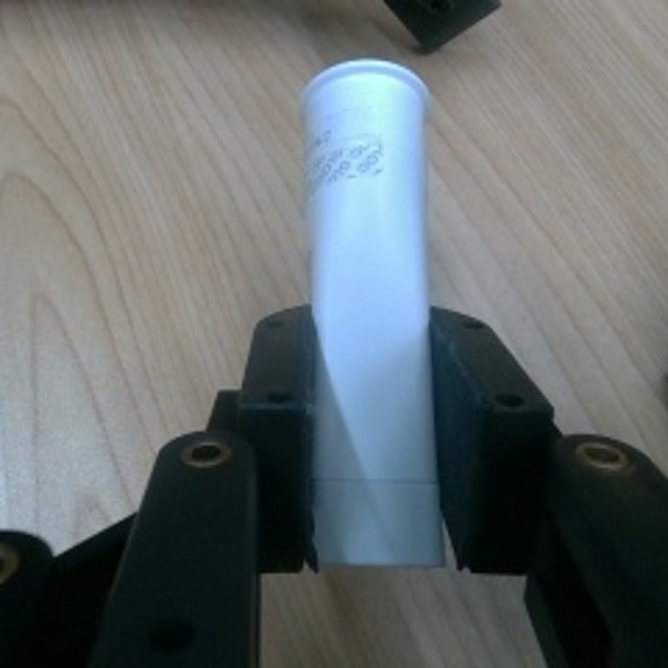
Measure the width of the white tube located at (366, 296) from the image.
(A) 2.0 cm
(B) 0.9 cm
A
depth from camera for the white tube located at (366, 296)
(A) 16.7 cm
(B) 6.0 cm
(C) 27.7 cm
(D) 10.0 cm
D
